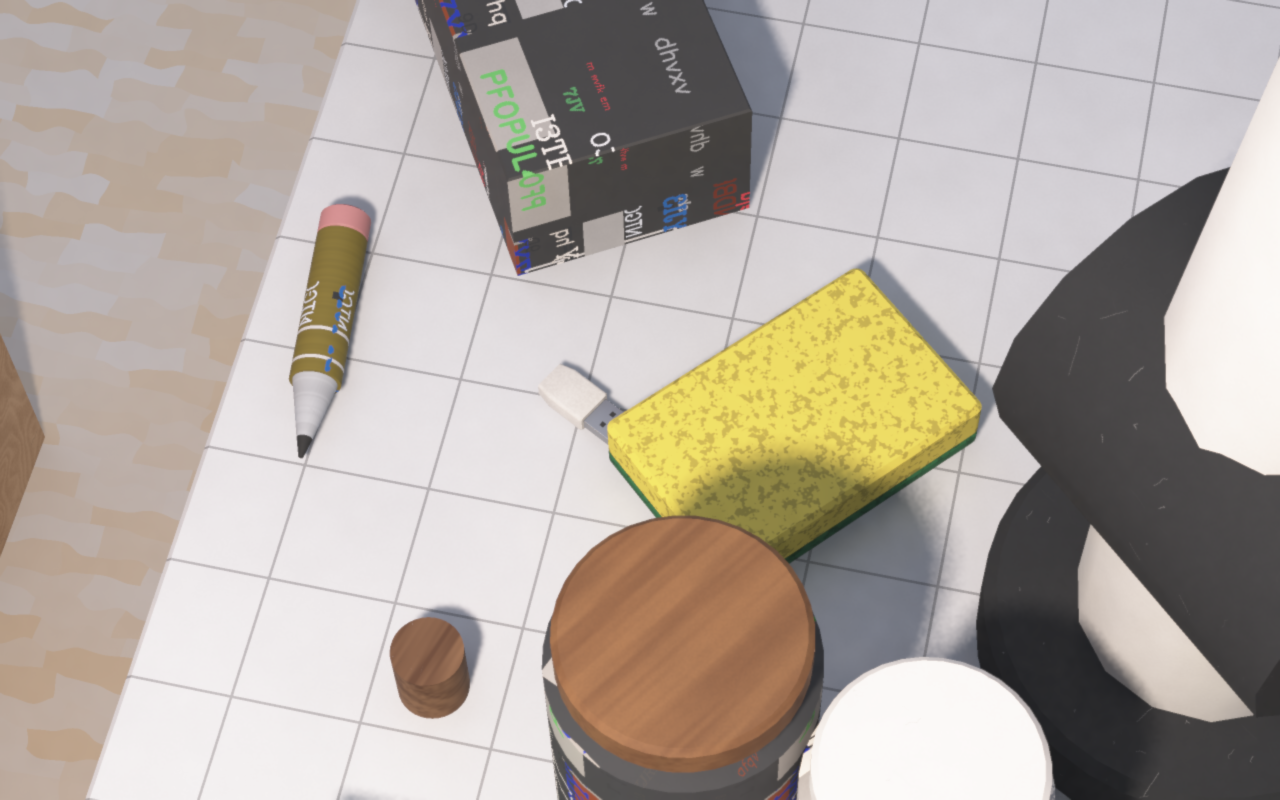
Q: What distance is the sponge at [799, 421] from the camera at?
A: 94.5 centimeters
Q: Less than 100 centimeters between the lens and the jar at [681, 667]? Return a boolean.
A: true
Q: I want to know how far the marker at [327, 316] is from the camera.
A: 97.6 centimeters
